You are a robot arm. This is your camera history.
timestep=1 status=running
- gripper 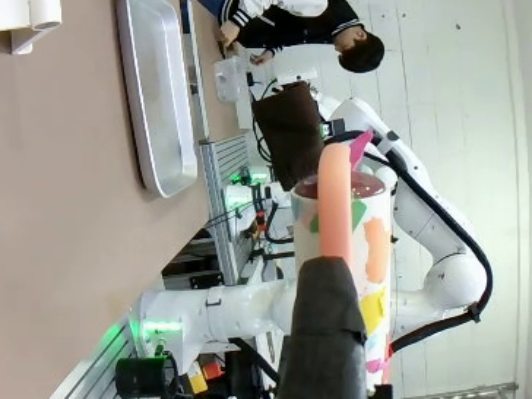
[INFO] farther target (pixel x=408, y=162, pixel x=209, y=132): pixel x=209, y=132
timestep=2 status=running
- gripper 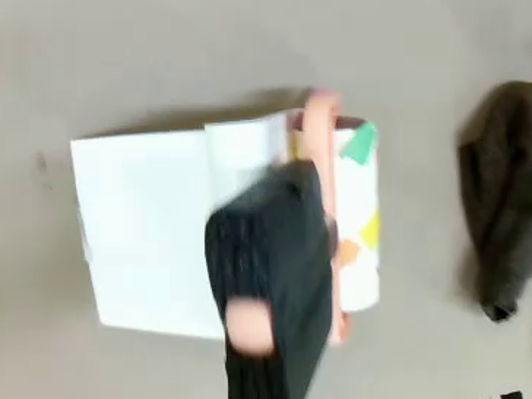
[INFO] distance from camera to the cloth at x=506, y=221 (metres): 0.38
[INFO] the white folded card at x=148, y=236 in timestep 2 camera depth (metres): 0.25
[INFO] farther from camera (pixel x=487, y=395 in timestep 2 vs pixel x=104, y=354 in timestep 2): pixel x=487, y=395 in timestep 2
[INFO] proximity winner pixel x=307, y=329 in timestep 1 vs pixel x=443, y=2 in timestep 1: pixel x=307, y=329 in timestep 1
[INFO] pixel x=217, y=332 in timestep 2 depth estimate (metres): 0.25
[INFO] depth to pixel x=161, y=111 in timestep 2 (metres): 0.28
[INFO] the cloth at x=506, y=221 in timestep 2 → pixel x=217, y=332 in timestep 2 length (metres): 0.25
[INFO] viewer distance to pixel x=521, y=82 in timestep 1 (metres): 3.60
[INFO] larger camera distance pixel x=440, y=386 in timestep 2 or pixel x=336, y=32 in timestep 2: pixel x=440, y=386 in timestep 2
